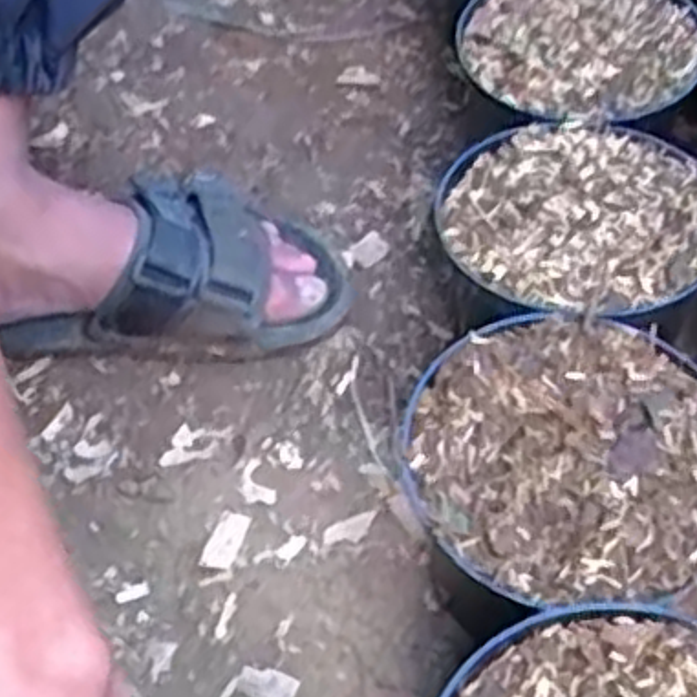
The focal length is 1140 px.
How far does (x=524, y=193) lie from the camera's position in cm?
59.4

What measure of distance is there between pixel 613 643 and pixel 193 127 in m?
0.491

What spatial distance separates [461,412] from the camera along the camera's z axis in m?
0.495

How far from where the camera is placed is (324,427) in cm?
63.1

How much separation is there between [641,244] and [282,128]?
316 mm

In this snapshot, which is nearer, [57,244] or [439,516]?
[439,516]

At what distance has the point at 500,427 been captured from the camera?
48.9 cm

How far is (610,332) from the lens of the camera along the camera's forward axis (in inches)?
20.44

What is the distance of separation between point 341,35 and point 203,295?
32.2cm

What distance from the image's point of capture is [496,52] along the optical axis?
2.186 ft

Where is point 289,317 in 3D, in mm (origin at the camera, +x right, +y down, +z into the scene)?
(-32, -17, 648)

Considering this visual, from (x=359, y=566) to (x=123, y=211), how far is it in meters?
0.228

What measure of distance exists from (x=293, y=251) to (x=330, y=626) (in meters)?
0.223

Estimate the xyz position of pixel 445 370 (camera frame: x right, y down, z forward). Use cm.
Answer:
(4.4, 1.0, 50.9)

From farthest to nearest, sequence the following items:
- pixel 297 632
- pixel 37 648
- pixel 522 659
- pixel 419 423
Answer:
pixel 297 632 → pixel 419 423 → pixel 522 659 → pixel 37 648

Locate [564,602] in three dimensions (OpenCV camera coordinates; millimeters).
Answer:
(86, 101, 445)

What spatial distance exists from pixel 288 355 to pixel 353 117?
225 millimetres

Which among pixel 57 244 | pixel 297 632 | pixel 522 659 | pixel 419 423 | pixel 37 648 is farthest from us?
pixel 57 244

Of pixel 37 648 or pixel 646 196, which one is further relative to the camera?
pixel 646 196

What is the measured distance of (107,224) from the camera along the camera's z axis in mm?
619

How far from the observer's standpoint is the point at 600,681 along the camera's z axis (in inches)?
16.85

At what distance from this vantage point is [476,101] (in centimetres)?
79.3

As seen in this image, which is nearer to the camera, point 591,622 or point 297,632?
point 591,622
